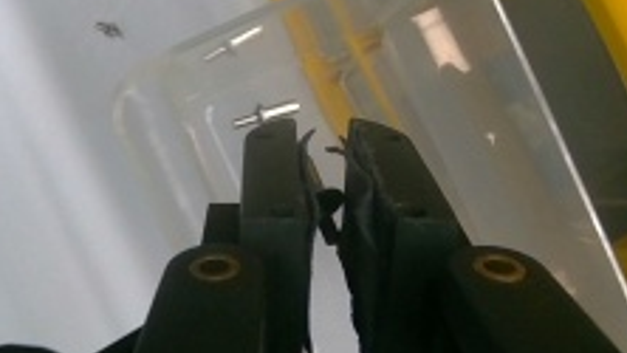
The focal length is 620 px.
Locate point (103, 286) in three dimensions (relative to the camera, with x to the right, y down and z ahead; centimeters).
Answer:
(-14.0, 7.3, 40.2)

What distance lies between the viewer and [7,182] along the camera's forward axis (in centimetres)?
39.1

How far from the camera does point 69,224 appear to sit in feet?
1.304

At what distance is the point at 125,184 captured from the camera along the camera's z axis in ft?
1.319

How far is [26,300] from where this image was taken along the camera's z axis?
39.5 cm

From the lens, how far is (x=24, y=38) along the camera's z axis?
39.0 cm

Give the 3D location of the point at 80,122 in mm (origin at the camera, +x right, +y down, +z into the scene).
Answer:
(-155, -36, 397)

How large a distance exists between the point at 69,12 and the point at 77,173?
0.107m

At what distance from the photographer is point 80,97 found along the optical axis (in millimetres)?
397

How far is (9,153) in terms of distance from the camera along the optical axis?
391 mm

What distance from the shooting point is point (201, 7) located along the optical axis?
407 mm

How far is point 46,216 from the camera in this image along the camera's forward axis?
15.56 inches

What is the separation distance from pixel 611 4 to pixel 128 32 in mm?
338

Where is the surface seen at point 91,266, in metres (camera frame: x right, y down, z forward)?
(-0.147, 0.060, 0.400)
